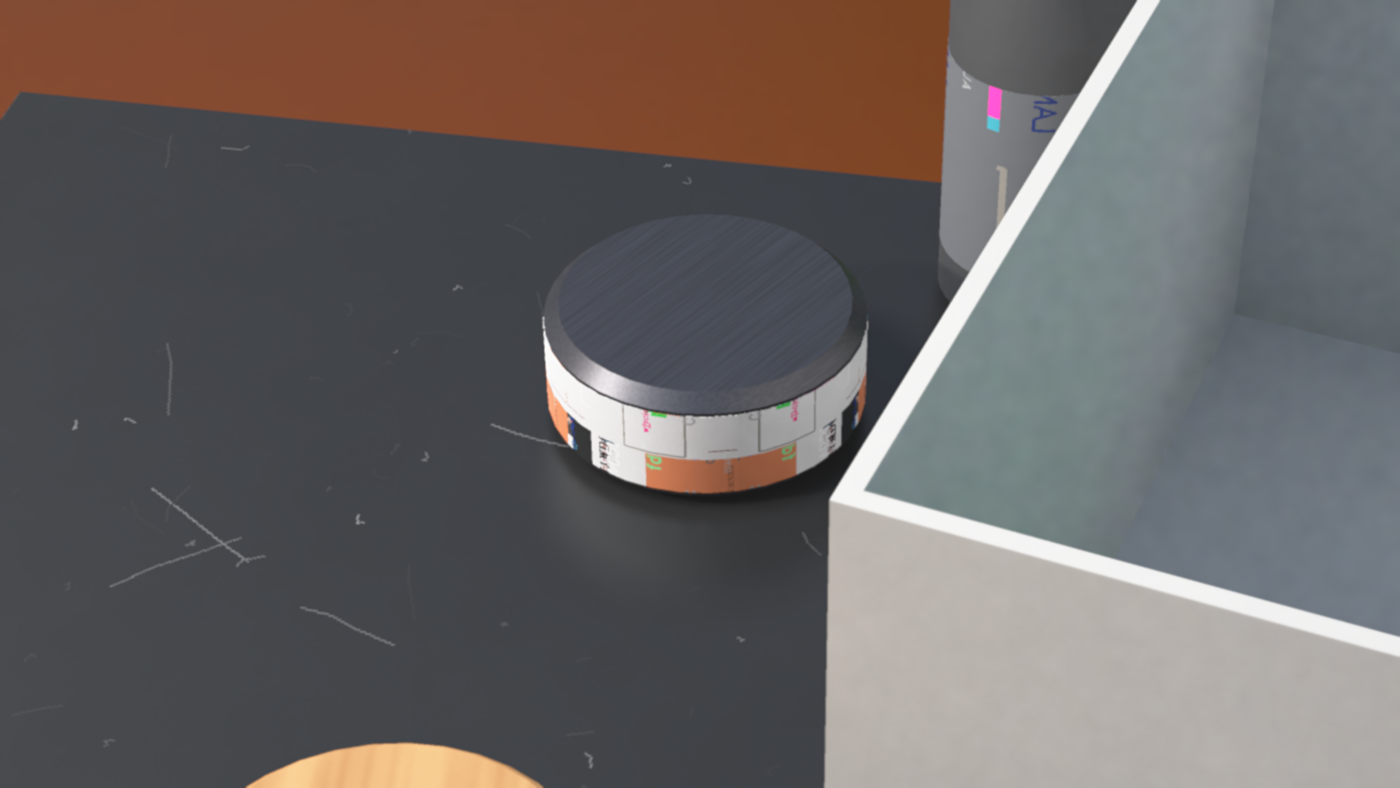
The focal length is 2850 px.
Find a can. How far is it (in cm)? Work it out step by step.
Pixel: (706, 355)
Edge pixels: (545, 355), (866, 355)
Apparent size = 866 - 545 = 321 px
Actual size ≈ 8.3 cm
Depth = focal length · actual size / apparent size = 2850 · 8.3 / 321 = 73.7 cm
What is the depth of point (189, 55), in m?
2.617
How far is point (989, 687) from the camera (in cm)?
48.7
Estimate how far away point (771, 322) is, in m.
0.737
